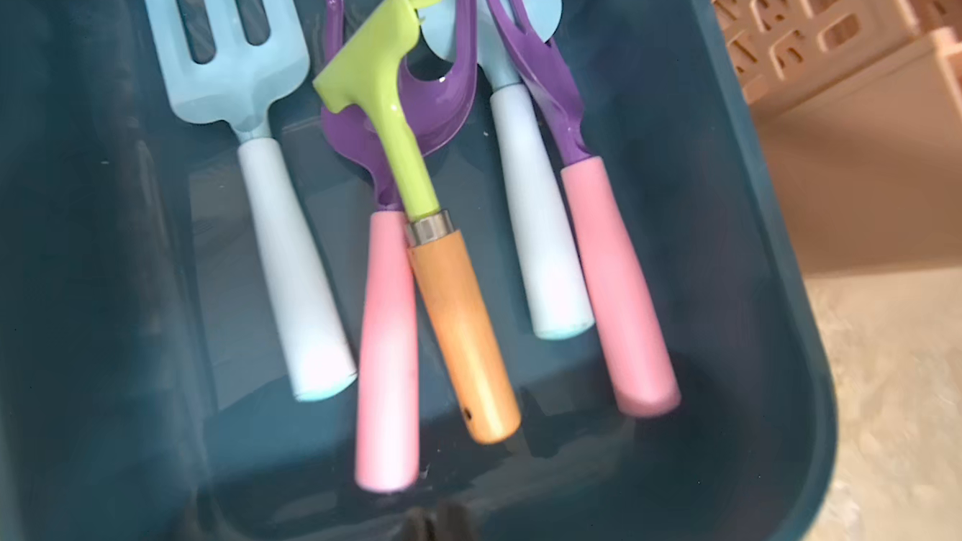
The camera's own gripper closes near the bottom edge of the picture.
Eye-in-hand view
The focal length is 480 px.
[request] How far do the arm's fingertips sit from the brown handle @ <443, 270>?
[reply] 9.4 cm
